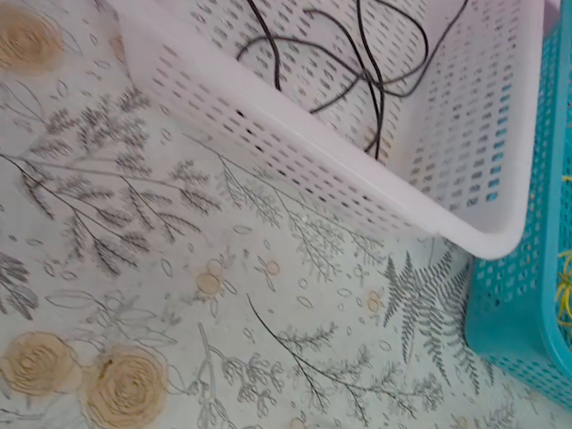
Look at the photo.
From the lens, the spot at x=540, y=225 is about 31.7 centimeters away.
Comparing the spot at x=515, y=227 with the spot at x=353, y=162, the nearer to the camera is the spot at x=353, y=162.
From the lens, the spot at x=529, y=83 is about 32.7 centimeters away.
The spot at x=373, y=381 lies at roughly 32.4 centimeters from the camera.
From the lens, the spot at x=81, y=24 is about 31.3 centimeters away.
The distance between the lens and the spot at x=27, y=21 is 30.0 centimeters.
The 3D distance between the spot at x=540, y=225 and the spot at x=373, y=381 comes to 15.0 centimeters.
